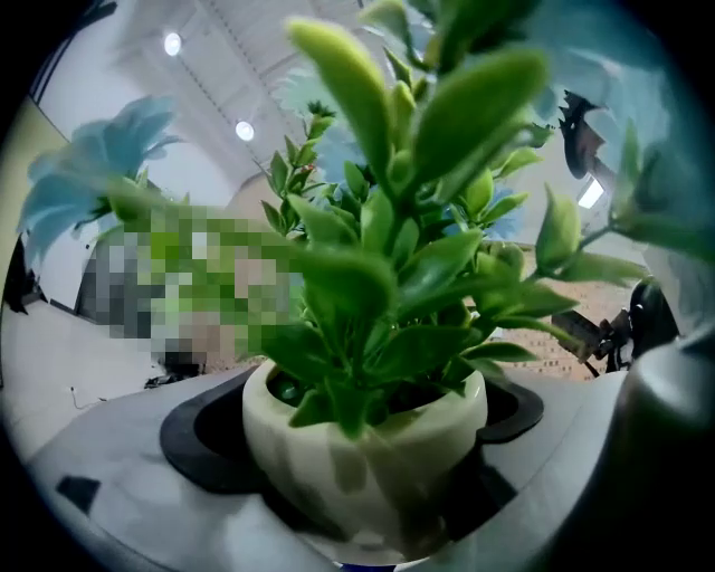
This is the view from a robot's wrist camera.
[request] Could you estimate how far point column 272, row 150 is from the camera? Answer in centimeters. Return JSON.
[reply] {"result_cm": 402.6}
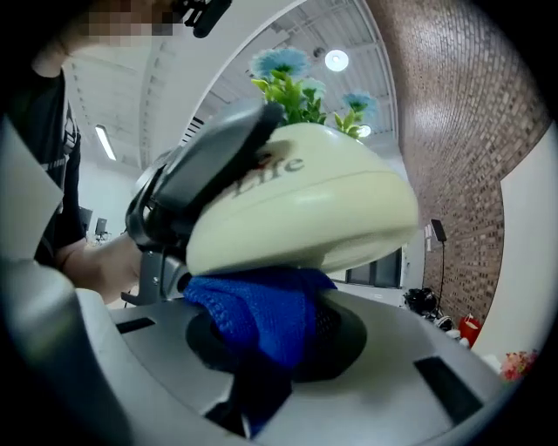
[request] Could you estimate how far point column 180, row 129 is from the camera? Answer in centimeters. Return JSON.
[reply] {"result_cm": 127.7}
